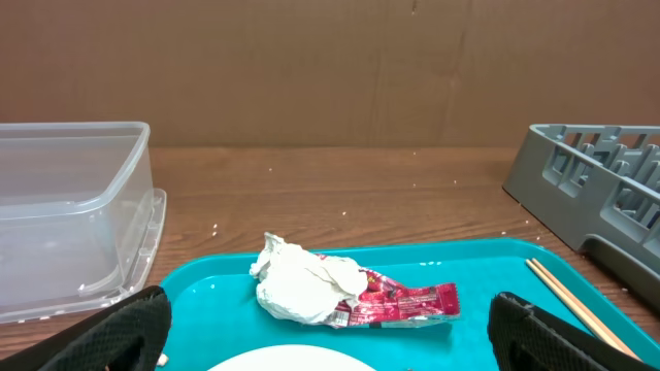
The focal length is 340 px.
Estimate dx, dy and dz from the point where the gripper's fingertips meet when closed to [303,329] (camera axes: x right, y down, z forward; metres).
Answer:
(-0.022, 0.086, 0.185)

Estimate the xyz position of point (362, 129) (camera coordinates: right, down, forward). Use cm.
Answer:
(5.8, -10.7, 62.1)

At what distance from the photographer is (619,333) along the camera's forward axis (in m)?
0.292

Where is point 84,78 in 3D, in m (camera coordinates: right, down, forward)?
(-0.382, -0.167, 0.512)

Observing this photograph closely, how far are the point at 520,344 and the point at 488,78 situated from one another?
0.629m

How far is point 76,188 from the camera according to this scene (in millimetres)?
409

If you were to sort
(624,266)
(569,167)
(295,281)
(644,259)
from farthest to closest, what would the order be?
(569,167) > (624,266) > (644,259) > (295,281)

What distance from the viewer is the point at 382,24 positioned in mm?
536

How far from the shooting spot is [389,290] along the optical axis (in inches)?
11.51

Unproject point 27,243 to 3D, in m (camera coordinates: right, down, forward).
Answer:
(-0.223, 0.042, 0.243)

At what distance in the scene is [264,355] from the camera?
0.231 m

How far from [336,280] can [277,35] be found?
1.344ft

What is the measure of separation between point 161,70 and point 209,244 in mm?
320

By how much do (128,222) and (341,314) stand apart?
0.216m

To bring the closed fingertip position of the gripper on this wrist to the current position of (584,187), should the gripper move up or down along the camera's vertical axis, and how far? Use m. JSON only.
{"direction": "up", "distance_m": 0.034}

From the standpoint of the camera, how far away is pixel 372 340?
10.80 inches

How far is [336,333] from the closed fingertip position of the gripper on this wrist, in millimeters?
204

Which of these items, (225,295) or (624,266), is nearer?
(225,295)

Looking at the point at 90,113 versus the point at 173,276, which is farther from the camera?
the point at 90,113

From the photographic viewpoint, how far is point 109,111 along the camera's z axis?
54.3 centimetres

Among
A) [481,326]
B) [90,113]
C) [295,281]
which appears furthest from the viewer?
[90,113]

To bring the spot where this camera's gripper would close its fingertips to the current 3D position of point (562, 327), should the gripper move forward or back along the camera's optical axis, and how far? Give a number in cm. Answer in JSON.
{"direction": "back", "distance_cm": 2.4}

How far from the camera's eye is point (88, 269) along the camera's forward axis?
274 millimetres

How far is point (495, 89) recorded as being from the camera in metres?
0.624

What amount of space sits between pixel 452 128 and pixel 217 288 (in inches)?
20.62

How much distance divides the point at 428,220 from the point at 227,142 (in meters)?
0.371
